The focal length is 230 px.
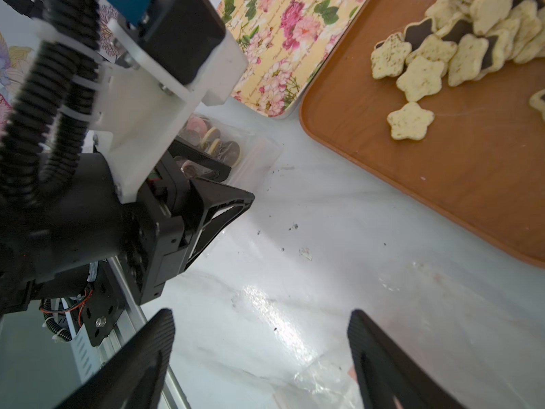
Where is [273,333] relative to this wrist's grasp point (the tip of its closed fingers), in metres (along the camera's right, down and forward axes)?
(0.004, 0.058, 0.107)

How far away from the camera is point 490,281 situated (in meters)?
0.153

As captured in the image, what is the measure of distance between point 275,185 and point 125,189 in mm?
150

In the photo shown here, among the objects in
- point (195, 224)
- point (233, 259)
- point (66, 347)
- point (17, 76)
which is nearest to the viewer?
point (195, 224)

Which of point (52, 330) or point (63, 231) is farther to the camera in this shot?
point (52, 330)

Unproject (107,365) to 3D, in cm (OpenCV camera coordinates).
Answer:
(-4.9, 4.4, 6.6)

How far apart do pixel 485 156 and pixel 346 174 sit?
92 mm

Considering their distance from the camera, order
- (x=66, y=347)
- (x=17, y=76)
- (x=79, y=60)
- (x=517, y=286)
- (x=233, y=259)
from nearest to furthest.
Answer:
1. (x=79, y=60)
2. (x=517, y=286)
3. (x=233, y=259)
4. (x=66, y=347)
5. (x=17, y=76)

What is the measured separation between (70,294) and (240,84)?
0.361 metres

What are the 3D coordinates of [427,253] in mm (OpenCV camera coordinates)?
(109, 32, 169)

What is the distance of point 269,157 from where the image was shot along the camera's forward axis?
0.245 meters

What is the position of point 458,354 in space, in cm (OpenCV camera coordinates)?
(11.5, 8.7, 15.2)

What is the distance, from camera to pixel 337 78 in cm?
22.7

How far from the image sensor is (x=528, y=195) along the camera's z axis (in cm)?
15.1

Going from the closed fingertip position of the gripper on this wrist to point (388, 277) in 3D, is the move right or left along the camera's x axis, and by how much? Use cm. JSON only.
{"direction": "right", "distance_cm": 9.0}

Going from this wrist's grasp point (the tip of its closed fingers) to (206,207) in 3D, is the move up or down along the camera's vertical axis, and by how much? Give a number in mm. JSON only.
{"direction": "up", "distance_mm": 46}

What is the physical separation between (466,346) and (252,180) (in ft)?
0.666

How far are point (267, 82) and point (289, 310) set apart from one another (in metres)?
0.230

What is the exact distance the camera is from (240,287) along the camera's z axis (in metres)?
0.227

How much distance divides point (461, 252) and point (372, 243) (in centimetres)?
5.3

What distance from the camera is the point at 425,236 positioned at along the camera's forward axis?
17.2 centimetres

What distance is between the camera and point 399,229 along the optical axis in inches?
7.06

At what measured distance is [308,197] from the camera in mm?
217

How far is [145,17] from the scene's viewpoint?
0.077m

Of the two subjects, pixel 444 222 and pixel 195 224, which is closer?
pixel 195 224

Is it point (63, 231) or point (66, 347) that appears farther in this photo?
point (66, 347)

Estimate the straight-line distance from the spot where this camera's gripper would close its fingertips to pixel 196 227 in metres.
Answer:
0.060
